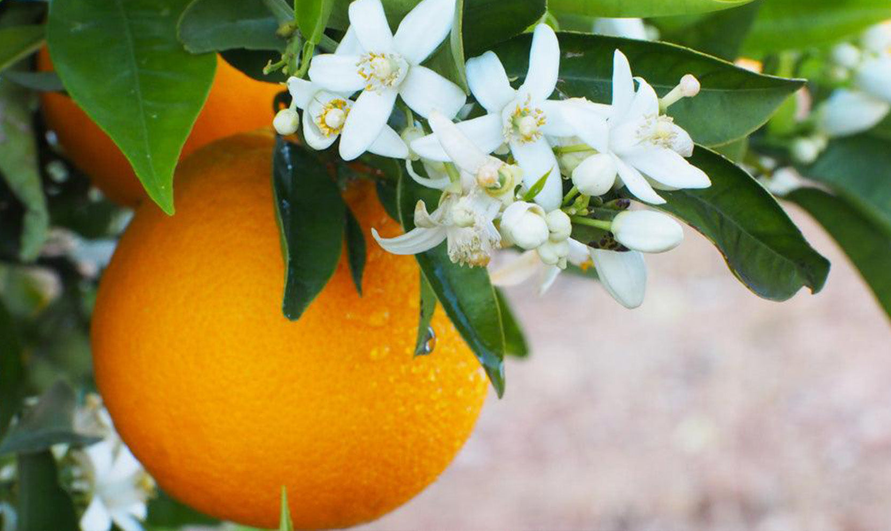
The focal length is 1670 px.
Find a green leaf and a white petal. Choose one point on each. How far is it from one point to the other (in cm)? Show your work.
Green leaf: pixel (663, 70), depth: about 35.1 cm
White petal: pixel (470, 129), depth: about 31.3 cm
Offset in the image plane: about 4.4 cm
Depth offset = 35.1 - 31.3 = 3.8 cm
Distance = sqrt(offset in the image plane^2 + depth offset^2) = sqrt(4.4^2 + 3.8^2) = 5.8 cm
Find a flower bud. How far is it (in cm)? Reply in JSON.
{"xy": [647, 231], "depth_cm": 31.3}
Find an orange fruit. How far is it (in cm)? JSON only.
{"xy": [208, 127], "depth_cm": 44.5}
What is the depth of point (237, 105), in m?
0.44
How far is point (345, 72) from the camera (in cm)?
31.7
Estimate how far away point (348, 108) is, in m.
0.32
